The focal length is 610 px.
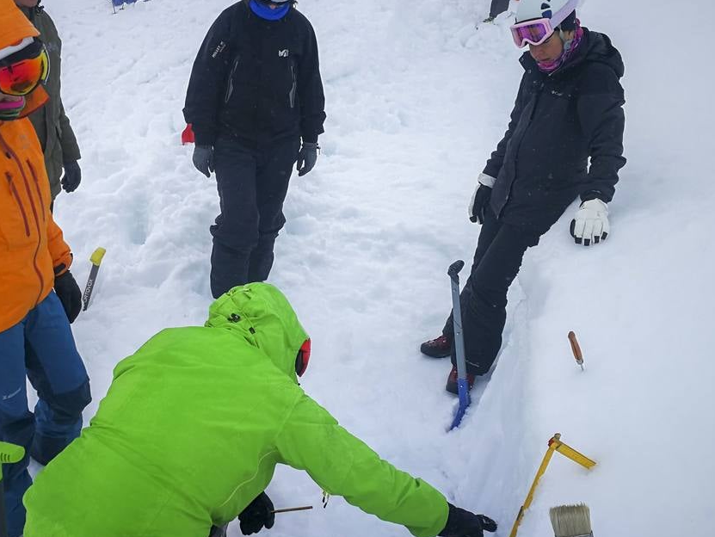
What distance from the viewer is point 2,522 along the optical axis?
163 centimetres

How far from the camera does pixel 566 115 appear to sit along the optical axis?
298 cm

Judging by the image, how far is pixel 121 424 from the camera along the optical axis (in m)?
1.63

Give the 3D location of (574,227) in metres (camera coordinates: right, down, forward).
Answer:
(1.00, -0.19, 2.94)

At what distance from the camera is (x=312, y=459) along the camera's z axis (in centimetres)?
178

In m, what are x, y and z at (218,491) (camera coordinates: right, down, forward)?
(-0.39, 0.62, 1.69)

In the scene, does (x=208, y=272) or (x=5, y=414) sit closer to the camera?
(x=5, y=414)

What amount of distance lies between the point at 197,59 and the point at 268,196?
88 cm

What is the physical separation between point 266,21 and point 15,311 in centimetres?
197

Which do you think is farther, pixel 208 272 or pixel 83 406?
pixel 208 272

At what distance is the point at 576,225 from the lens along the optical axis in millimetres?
2942

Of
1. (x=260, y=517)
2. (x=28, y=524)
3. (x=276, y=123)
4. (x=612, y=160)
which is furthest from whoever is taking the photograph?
(x=276, y=123)

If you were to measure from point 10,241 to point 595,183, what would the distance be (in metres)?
2.47

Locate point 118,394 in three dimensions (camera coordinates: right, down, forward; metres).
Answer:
(-0.69, 0.36, 1.72)

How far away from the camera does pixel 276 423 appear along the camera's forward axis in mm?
1757

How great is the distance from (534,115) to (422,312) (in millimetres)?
1570

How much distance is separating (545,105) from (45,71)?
223 cm

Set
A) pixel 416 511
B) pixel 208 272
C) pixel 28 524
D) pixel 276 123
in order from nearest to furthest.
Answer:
pixel 28 524 < pixel 416 511 < pixel 276 123 < pixel 208 272

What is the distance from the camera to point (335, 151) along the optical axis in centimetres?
601

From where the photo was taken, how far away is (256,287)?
6.82 feet

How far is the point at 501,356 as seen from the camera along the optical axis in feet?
11.7

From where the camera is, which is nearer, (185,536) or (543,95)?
(185,536)

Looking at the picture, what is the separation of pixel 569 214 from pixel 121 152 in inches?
150
